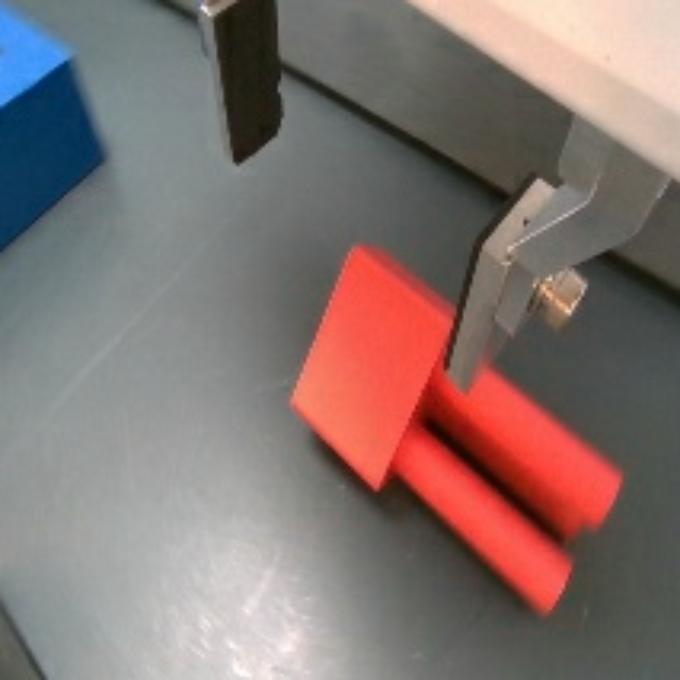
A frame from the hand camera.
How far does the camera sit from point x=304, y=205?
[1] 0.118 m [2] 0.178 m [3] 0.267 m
3
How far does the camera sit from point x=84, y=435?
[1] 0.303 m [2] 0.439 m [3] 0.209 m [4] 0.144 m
3
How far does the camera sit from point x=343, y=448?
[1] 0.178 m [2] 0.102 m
1
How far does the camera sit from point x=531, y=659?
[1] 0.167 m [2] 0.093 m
1
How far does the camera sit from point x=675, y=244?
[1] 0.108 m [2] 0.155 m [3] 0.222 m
3
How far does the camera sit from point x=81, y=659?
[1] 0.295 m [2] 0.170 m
2
